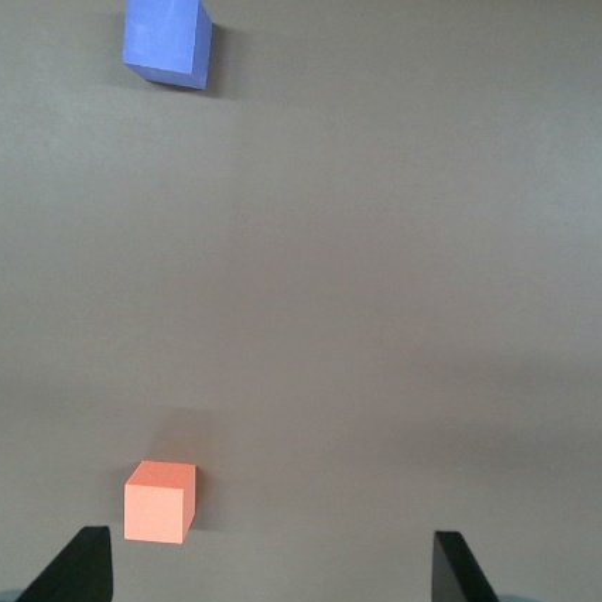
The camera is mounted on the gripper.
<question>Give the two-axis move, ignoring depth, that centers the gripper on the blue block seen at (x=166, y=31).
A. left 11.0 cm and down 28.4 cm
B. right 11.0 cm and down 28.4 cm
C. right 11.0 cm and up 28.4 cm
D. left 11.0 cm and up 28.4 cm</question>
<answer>D</answer>
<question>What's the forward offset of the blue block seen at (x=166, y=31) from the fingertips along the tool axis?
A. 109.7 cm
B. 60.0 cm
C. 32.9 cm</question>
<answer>C</answer>
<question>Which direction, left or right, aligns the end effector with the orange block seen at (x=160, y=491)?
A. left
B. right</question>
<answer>A</answer>
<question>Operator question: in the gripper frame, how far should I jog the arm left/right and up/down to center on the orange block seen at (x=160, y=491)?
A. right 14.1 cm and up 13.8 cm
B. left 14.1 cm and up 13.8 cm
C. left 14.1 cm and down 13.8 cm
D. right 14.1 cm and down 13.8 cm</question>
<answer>C</answer>
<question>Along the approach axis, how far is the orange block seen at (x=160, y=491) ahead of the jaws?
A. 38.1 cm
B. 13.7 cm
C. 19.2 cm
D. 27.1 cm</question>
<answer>A</answer>
